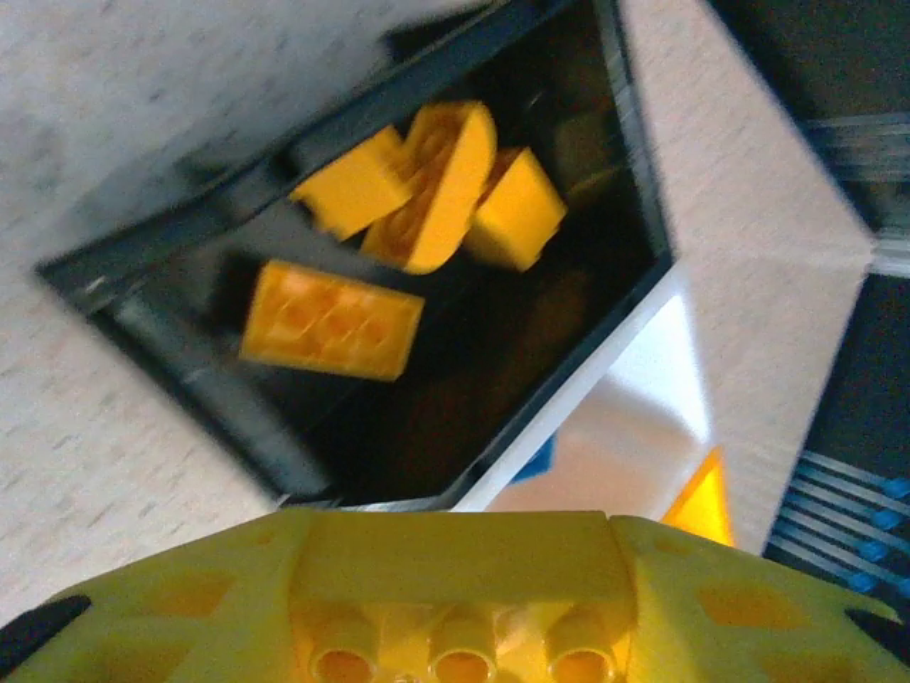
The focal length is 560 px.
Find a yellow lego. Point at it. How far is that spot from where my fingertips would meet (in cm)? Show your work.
Where the fingertips would meet: pixel (462, 544), depth ~ 9.3 cm
Yellow lego: pixel (462, 569), depth ~ 7.4 cm
Forward = object depth - fingertip depth = 7.4 - 9.3 = -1.9 cm
Right of the fingertips ~ 0.0 cm
Down from the fingertips ~ -0.4 cm
Distance = sqrt(forward**2 + right**2 + down**2) = sqrt((-1.9)**2 + 0.0**2 + (-0.4)**2) = 1.9 cm
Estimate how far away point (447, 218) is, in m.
0.203
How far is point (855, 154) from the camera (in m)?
0.468
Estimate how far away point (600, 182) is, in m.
0.213
